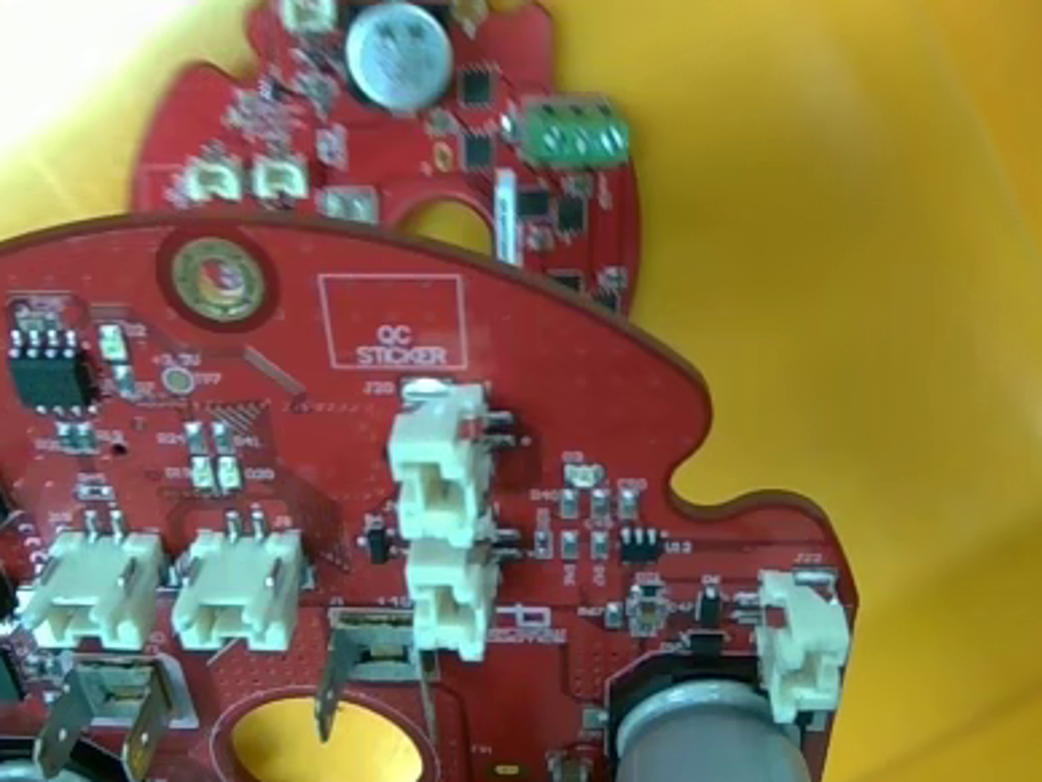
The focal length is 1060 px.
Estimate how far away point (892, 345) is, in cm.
21.1
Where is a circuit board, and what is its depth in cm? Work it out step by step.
Pixel: (369, 103)
Edge pixels: (181, 71), (628, 163)
Size in pixels = sqrt((628 - 181)^2 + (163 - 71)^2) = 456 px
True size: about 7.6 cm
Depth = focal length * true size / size in pixels = 1060 * 7.6 / 456 = 17.7 cm
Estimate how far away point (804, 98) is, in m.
0.19
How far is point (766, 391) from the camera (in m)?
0.21
